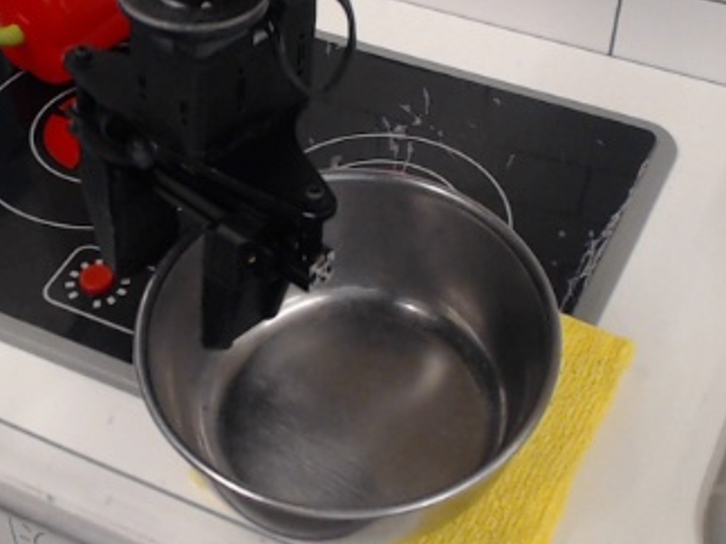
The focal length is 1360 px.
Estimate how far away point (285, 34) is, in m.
0.366
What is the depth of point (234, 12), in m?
0.338
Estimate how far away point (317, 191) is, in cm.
35.8
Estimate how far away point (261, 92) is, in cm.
37.1
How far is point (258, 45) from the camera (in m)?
0.359
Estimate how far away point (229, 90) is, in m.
0.359
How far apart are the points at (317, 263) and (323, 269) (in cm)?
0.5
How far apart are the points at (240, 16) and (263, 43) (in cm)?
2.3
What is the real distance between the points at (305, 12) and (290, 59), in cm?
1.4
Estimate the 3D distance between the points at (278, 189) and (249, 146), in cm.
2.0
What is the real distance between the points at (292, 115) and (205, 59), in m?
0.045
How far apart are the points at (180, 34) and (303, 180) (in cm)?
5.3
